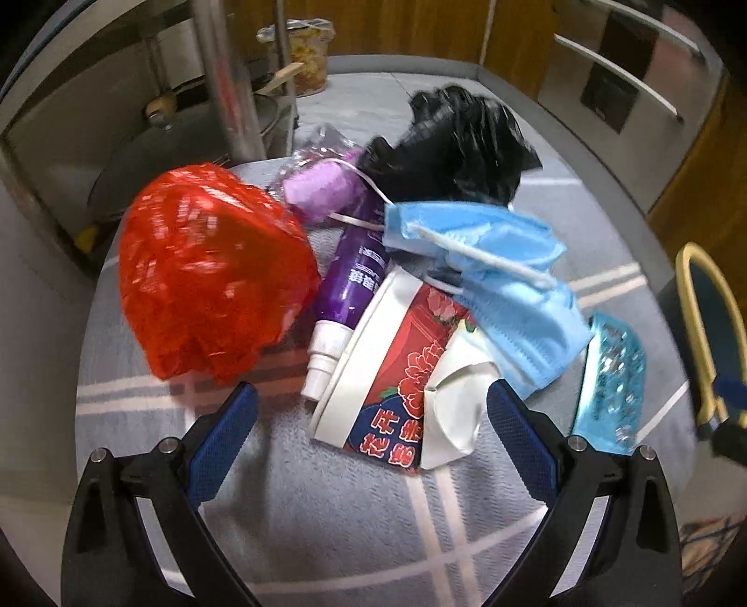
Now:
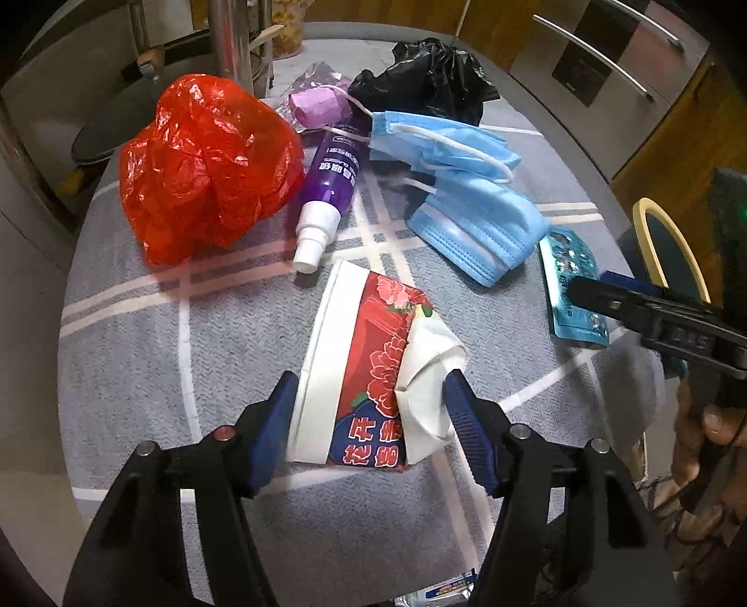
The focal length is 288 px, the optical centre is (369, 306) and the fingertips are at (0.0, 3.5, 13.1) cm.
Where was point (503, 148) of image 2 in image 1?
[545, 240]
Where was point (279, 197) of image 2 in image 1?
[283, 329]
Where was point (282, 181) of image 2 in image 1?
[284, 310]
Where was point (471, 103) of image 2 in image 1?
[506, 171]
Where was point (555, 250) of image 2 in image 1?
[604, 346]
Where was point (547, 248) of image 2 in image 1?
[596, 342]
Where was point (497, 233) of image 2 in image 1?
[530, 349]
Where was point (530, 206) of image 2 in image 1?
[570, 315]
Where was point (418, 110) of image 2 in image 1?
[442, 194]
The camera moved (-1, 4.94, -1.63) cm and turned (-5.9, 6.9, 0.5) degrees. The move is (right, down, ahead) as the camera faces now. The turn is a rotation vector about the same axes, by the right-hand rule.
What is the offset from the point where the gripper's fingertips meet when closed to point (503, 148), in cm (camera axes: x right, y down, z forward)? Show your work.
In image 1: (545, 240)
Lens distortion: too large to triangulate
Depth by eye ~ 14.1 cm
Right of the camera ~ 8.1 cm
Down from the camera ~ -9.5 cm
Offset = (right, down, depth) - fingertips = (8.1, -9.5, 14.1) - (0.0, 3.5, 13.1) = (8.1, -13.0, 1.0) cm
Between the fingers? no
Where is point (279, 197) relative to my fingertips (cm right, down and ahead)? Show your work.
In image 1: (283, 329)
Lens distortion: too large to triangulate
Depth by eye ~ 12.0 cm
Right of the camera ~ -4.1 cm
Down from the camera ~ -4.9 cm
Offset = (right, down, depth) - fingertips = (-4.1, -4.9, 12.0) - (0.0, 3.5, 13.1) = (-4.1, -8.4, -1.1) cm
Between the fingers? no
